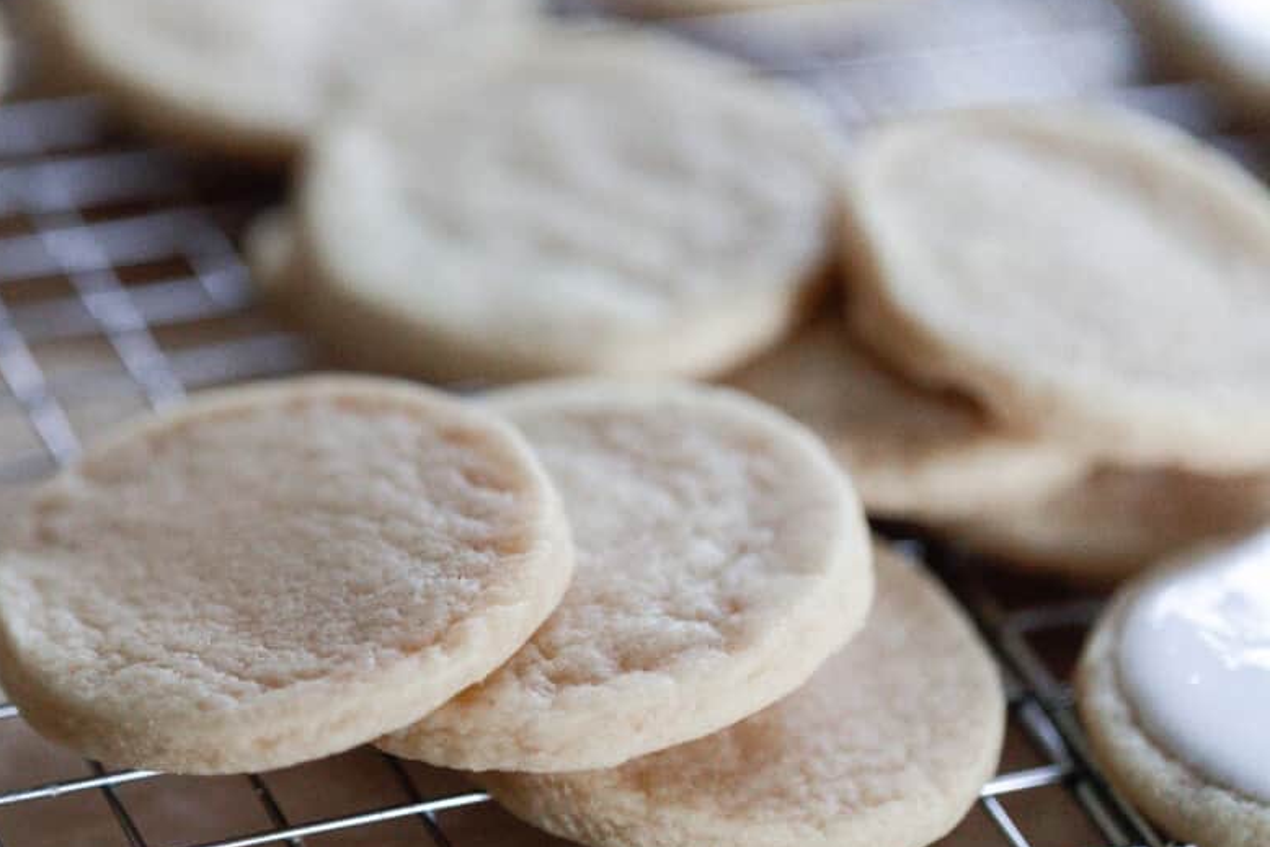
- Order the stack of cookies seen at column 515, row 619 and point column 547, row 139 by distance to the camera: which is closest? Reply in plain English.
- The stack of cookies seen at column 515, row 619 is nearer.
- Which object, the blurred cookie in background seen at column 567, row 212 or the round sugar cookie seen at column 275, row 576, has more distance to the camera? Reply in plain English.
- It would be the blurred cookie in background.
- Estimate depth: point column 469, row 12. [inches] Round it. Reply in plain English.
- Somewhere near 18 inches.
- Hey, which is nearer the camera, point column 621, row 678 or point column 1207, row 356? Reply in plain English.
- Closer: point column 621, row 678
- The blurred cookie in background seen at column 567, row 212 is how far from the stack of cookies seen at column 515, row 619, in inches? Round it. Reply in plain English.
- Approximately 4 inches.
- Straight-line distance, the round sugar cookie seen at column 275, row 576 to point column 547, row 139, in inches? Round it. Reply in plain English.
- ~4 inches
